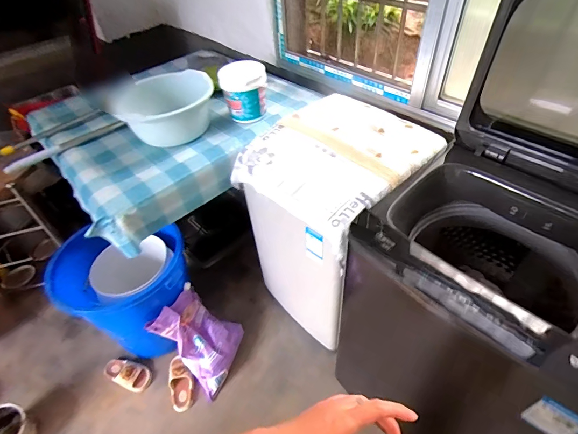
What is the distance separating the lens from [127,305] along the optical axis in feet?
3.763

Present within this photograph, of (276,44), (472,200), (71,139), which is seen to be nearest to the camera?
(472,200)

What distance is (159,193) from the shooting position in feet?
3.510

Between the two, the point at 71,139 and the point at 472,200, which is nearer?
the point at 472,200

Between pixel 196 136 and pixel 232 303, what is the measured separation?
2.825 feet

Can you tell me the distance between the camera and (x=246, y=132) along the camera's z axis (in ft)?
4.048

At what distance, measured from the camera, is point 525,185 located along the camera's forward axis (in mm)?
856

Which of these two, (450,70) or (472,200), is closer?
(472,200)

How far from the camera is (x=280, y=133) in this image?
3.786ft

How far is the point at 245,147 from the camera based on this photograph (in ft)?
3.827

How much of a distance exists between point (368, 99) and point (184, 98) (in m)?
0.691

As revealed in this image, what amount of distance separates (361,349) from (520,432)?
1.757ft

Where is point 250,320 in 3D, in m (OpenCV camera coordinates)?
(-0.185, 0.498, 1.614)

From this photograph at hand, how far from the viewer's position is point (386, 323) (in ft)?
3.925

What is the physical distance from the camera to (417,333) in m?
1.149

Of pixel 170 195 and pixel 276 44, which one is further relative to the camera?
pixel 276 44

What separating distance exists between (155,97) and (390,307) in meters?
1.176

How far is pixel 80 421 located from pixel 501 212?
5.460ft

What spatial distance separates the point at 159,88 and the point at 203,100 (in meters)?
0.215

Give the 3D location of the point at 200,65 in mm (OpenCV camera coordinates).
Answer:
(-433, -738, 1641)

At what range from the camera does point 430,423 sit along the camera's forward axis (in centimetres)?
113.6

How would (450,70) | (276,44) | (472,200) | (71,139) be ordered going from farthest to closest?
1. (276,44)
2. (71,139)
3. (450,70)
4. (472,200)

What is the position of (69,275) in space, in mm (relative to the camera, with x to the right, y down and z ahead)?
(-822, 219, 1258)
